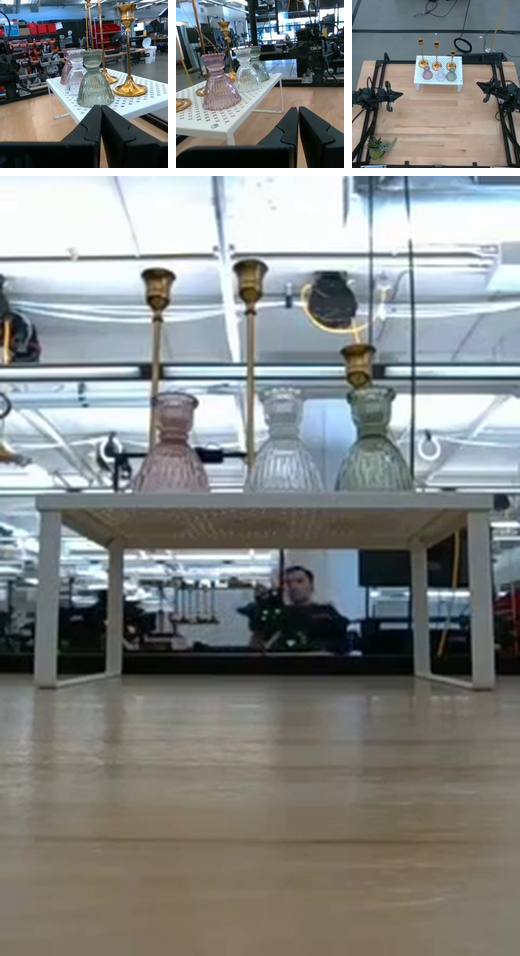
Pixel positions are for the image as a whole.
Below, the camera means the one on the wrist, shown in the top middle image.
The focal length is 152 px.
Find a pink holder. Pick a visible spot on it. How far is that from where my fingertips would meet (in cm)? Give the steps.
Where the fingertips would meet: at (296, 111), depth ≈ 11.0 cm
Pink holder: at (219, 84), depth ≈ 26.0 cm
Ahead = object depth - fingertip depth = 26.0 - 11.0 = 15.0 cm
Right of the fingertips ≈ -11.9 cm
Down from the fingertips ≈ -2.1 cm
Distance = √(ahead² + right² + down²) = √(15.0² + (-11.9)² + (-2.1)²) = 19.3 cm
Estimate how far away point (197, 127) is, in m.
0.207
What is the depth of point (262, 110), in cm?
54.4
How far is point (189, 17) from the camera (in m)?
4.711
